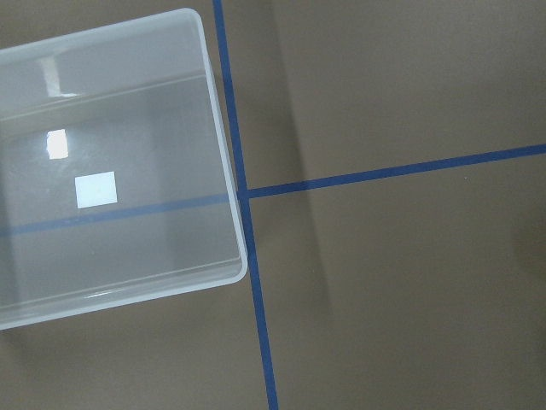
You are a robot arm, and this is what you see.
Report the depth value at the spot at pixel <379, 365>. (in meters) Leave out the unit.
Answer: 0.415
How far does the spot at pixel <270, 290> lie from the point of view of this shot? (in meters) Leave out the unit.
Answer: 0.427
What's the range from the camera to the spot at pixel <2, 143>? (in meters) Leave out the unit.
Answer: 0.453
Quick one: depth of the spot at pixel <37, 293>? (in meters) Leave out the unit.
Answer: 0.435
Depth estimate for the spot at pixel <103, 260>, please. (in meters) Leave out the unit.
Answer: 0.435
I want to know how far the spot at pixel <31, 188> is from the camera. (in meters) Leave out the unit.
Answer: 0.446
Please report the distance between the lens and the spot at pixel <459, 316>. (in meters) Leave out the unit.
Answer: 0.416
